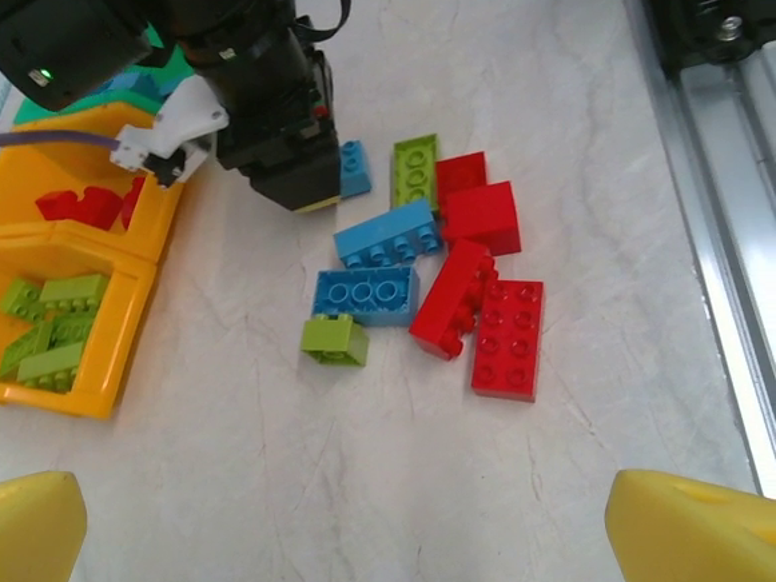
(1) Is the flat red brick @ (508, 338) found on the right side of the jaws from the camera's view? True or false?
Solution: True
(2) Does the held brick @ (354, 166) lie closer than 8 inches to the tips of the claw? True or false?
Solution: False
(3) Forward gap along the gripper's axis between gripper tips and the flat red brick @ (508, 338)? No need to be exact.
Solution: 0.18 metres
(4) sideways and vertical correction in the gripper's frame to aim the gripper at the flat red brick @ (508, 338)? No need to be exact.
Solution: Right by 0.09 metres, down by 0.07 metres
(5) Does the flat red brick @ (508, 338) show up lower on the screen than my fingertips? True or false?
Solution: False
